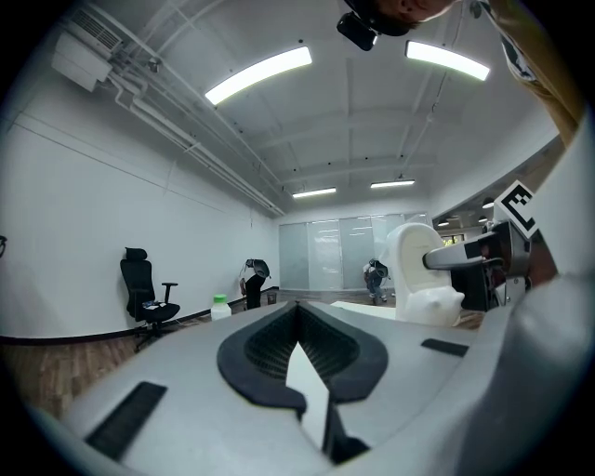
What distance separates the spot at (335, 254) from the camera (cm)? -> The depth is 454.9 centimetres.
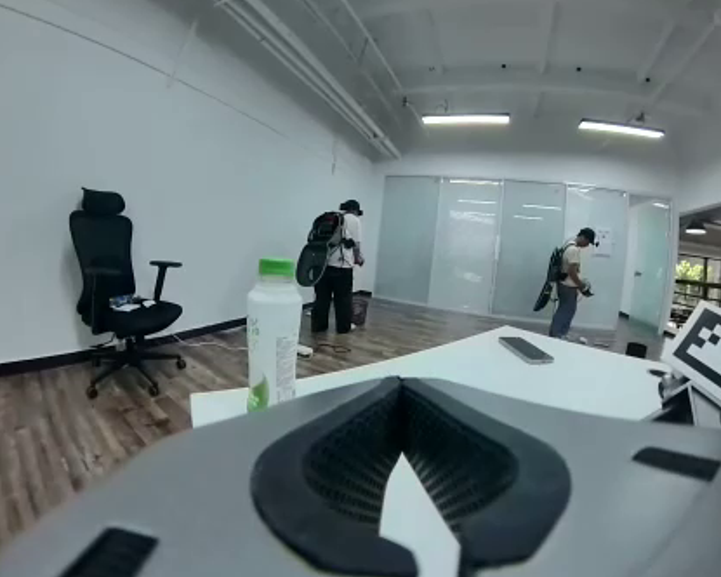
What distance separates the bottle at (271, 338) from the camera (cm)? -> The depth is 29.2 centimetres.
